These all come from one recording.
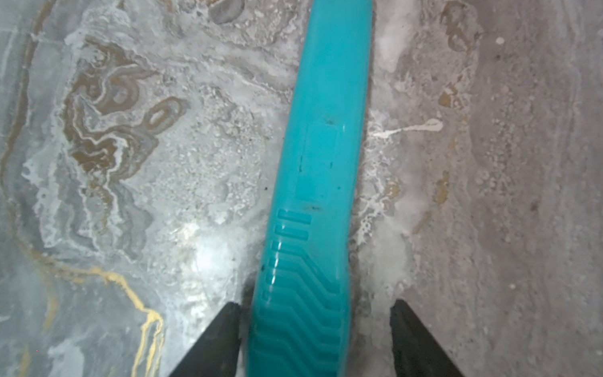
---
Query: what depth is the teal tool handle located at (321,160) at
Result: 9.3 cm.
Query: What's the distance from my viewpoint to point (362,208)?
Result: 10.6 cm.
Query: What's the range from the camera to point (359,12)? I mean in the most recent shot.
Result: 9.7 cm.
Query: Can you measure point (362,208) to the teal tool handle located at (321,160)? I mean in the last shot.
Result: 2.7 cm.
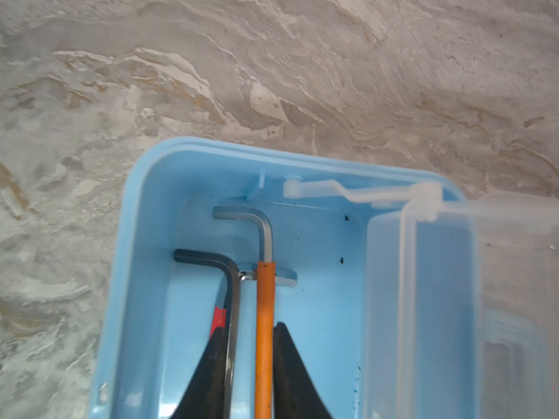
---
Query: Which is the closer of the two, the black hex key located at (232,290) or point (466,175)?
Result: The black hex key located at (232,290).
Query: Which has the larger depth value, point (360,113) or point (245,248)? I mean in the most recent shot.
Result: Point (360,113).
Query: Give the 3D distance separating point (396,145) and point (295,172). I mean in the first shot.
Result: 4.4 cm.
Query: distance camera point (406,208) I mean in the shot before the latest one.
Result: 10.5 cm.
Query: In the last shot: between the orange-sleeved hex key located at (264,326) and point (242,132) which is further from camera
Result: Point (242,132).
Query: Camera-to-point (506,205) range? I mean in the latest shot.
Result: 22.4 cm.
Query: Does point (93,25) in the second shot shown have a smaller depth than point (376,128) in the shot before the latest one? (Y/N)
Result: N.
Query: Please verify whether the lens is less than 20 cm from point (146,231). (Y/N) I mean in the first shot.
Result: Y.
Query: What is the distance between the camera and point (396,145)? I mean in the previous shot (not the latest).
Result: 10.5 cm.
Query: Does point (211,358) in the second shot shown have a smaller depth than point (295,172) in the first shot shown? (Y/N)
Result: Y.
